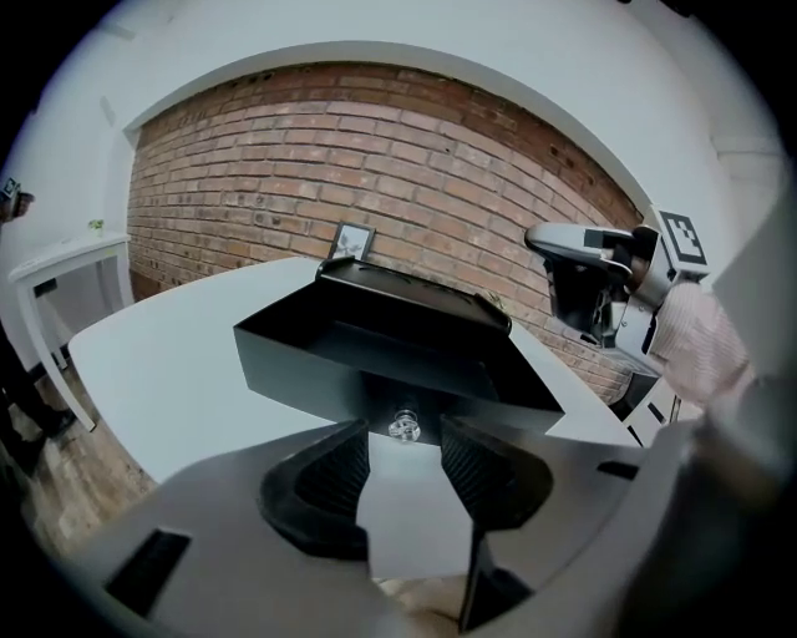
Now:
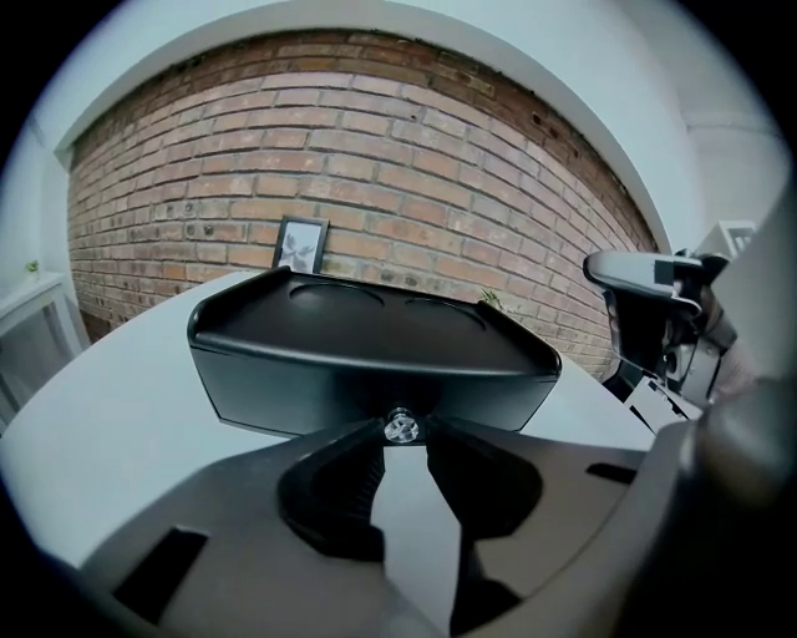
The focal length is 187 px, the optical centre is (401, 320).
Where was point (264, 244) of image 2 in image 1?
[322, 239]
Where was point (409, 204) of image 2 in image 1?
[438, 221]
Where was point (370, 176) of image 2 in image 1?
[410, 196]
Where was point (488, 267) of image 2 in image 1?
[500, 277]
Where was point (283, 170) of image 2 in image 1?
[343, 183]
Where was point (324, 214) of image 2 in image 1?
[372, 222]
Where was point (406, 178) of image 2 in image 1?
[438, 200]
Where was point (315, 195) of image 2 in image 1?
[366, 206]
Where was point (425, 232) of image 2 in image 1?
[449, 244]
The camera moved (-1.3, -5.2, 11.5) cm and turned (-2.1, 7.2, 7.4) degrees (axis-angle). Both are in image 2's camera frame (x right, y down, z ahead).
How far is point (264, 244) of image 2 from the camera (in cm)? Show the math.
Match in image 1: (322, 239)
Lens distortion: too large to triangulate
Estimated depth ≈ 38.3 cm
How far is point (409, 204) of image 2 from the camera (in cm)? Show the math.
Match in image 1: (438, 221)
Lens distortion: too large to triangulate
Estimated depth ≈ 40.0 cm
